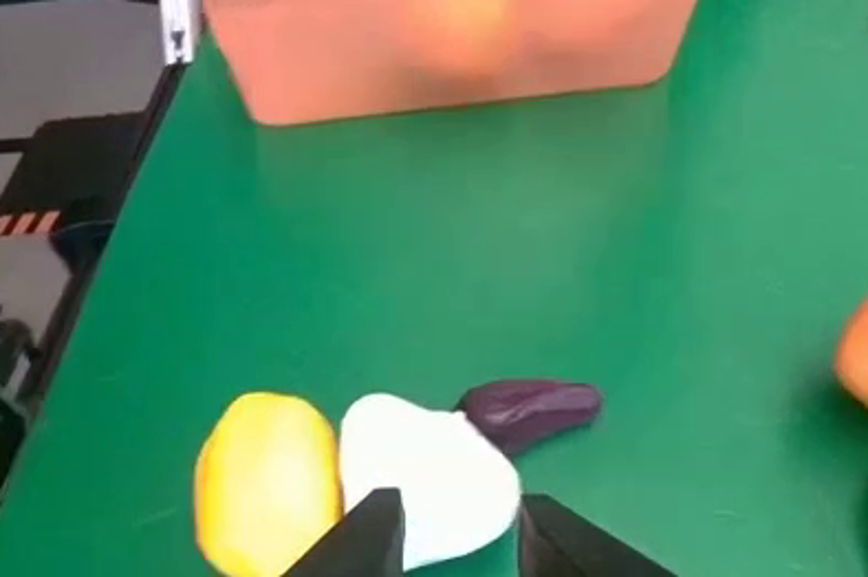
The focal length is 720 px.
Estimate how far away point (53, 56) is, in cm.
229.0
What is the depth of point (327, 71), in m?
0.371
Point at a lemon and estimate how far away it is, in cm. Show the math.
Position in the image: (263, 485)
Edges: (192, 491), (340, 491)
Size in the image = 340 - 192 = 148 px
Physical size ≈ 4.7 cm
Depth = focal length · physical size / size in the image = 720 · 4.7 / 148 = 22.9 cm
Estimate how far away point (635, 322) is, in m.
0.291
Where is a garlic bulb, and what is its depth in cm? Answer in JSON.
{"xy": [430, 474], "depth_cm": 21.3}
